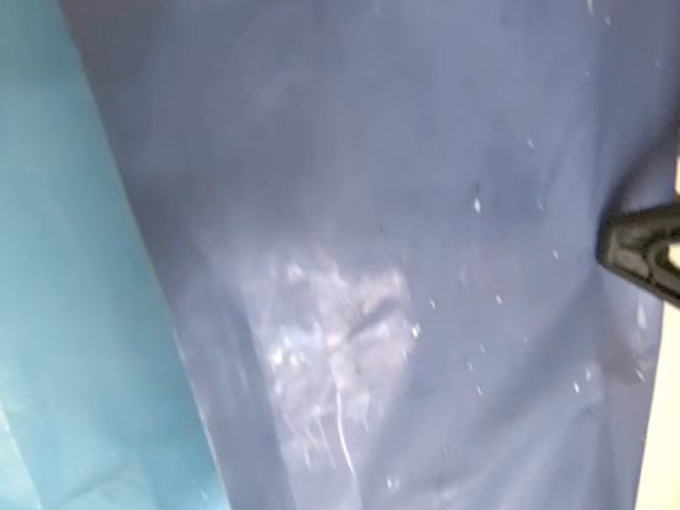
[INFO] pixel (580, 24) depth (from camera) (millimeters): 154
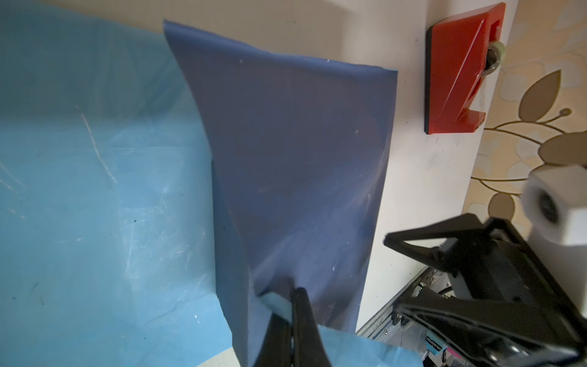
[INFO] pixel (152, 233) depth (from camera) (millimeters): 151
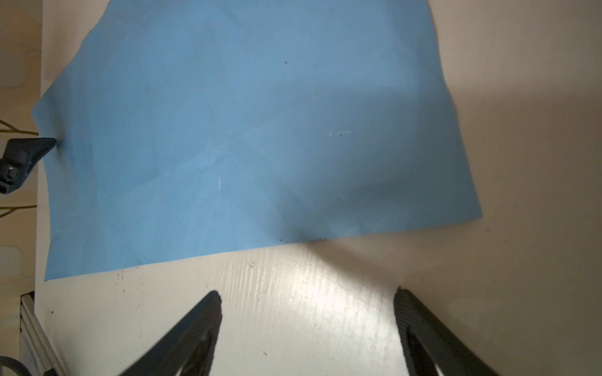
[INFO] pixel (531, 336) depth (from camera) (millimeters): 79
